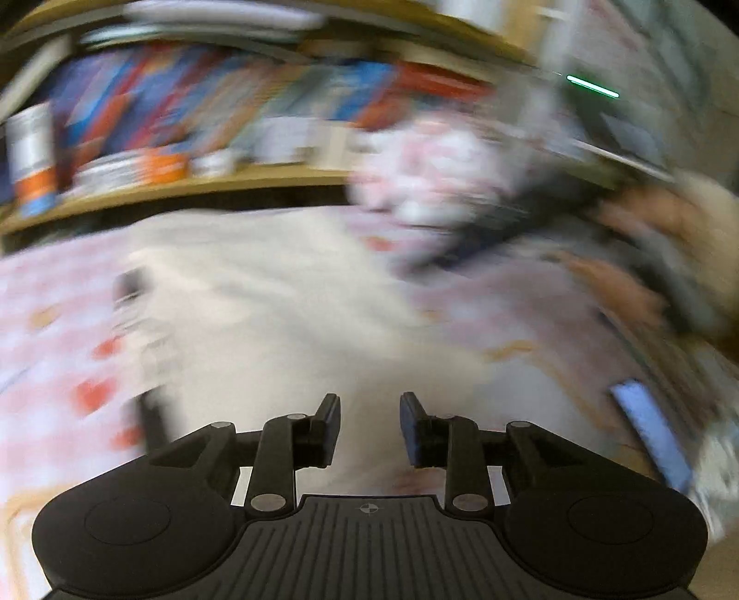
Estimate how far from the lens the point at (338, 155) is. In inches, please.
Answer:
Estimated at 19.0 in.
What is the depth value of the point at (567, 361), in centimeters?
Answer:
Its depth is about 31.0 cm.
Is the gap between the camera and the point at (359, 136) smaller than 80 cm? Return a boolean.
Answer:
true
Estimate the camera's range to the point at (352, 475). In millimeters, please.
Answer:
It's roughly 188 mm from the lens.
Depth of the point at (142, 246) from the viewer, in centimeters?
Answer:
It's 30.0 cm away.
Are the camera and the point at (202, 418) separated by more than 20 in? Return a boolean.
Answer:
false
